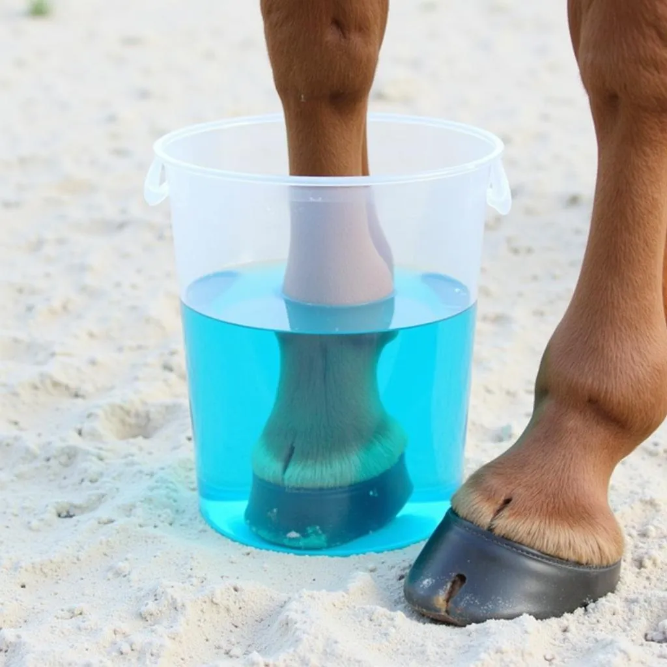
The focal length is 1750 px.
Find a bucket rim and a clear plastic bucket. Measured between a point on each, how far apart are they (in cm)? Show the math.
Bucket rim: pixel (329, 182), depth: about 117.9 cm
Clear plastic bucket: pixel (328, 327), depth: about 121.9 cm
Offset in the image plane: about 9.8 cm
Depth offset = 121.9 - 117.9 = 4.0 cm
Distance = sqrt(offset in the image plane^2 + depth offset^2) = sqrt(9.8^2 + 4.0^2) = 10.6 cm
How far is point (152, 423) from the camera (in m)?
1.484
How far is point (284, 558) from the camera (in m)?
1.244
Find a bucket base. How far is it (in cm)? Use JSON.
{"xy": [371, 543], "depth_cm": 125.6}
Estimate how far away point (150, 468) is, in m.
1.392
